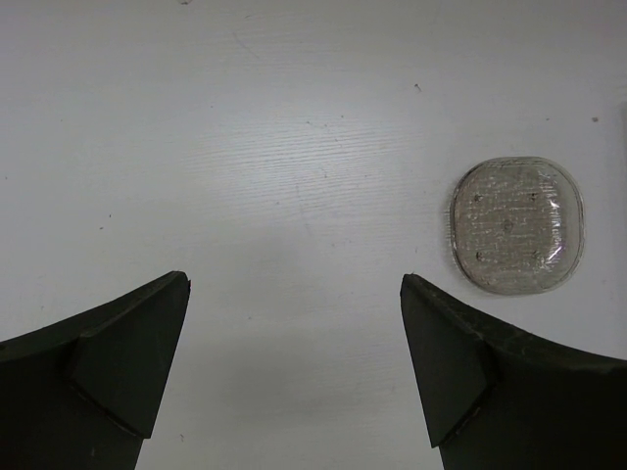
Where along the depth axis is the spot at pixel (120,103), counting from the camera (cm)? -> Roughly 39.7 cm from the viewpoint.
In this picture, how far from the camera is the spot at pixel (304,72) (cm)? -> 40.7 cm, roughly.
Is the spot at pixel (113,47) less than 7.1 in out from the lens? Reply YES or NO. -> NO
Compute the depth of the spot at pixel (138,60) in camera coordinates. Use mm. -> I'd say 398 mm.
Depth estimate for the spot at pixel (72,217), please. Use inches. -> I'd say 15.5 in.
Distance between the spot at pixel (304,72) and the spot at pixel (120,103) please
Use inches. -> Approximately 7.7 in.
